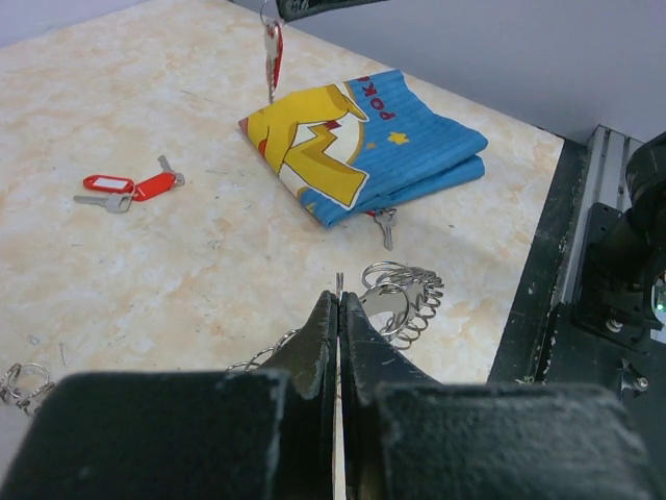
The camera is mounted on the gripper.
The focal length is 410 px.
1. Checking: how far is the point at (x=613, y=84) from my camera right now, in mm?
589
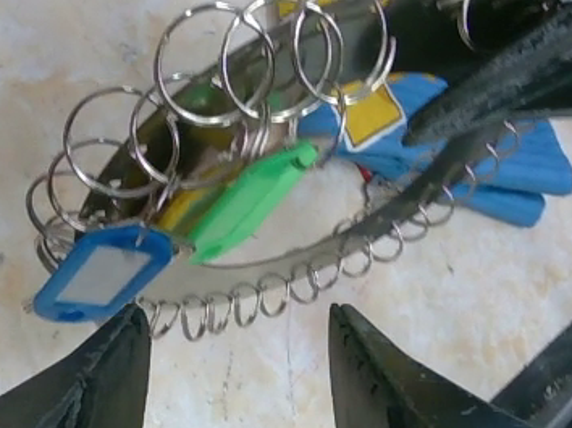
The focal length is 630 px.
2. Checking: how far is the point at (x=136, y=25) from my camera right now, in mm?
327
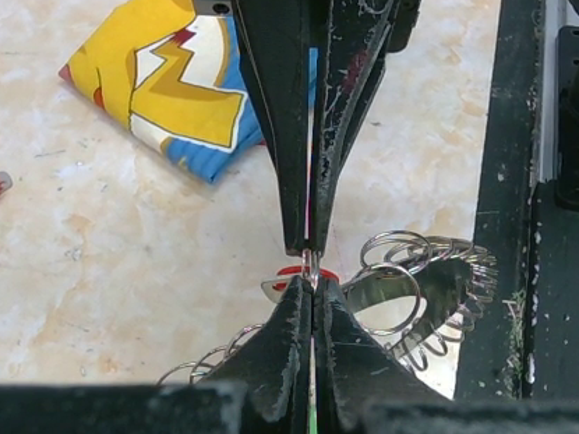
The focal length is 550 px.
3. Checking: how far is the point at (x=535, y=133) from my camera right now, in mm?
434
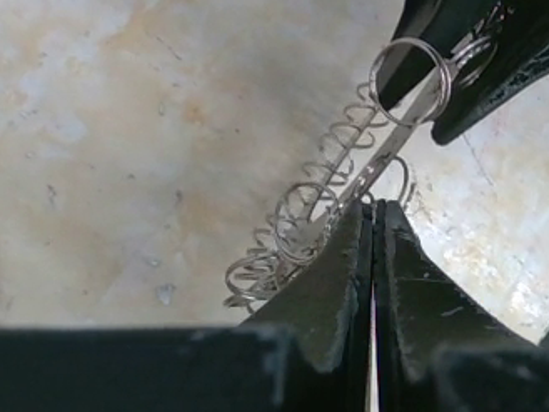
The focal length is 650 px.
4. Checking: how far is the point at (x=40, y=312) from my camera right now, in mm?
295
